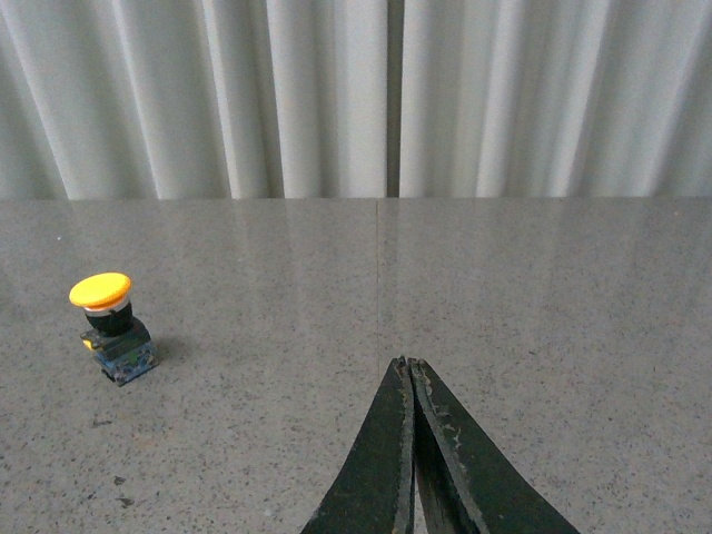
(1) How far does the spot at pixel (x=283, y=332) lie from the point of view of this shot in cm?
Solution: about 39.1 centimetres
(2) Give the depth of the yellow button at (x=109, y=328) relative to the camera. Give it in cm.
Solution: about 31.1 centimetres
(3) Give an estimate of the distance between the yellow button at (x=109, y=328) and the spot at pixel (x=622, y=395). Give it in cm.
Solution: about 37.6 centimetres
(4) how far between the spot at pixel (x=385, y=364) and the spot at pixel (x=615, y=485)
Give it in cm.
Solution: about 17.0 centimetres
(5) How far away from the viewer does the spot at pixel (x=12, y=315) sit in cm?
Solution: about 41.1 centimetres
